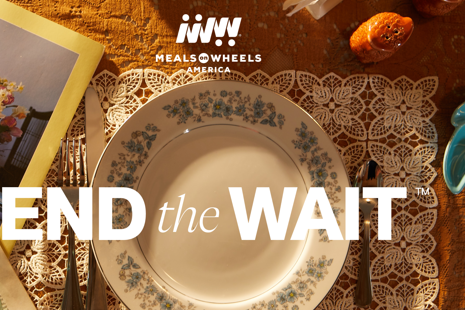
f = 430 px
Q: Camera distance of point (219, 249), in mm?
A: roughly 425 mm
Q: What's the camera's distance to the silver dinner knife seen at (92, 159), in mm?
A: roughly 428 mm
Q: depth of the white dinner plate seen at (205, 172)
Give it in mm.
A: roughly 428 mm
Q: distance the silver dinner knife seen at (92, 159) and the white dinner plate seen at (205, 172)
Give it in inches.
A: roughly 4.5 in
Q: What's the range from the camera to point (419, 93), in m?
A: roughly 0.452 m
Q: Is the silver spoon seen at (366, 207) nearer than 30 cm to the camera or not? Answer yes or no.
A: no
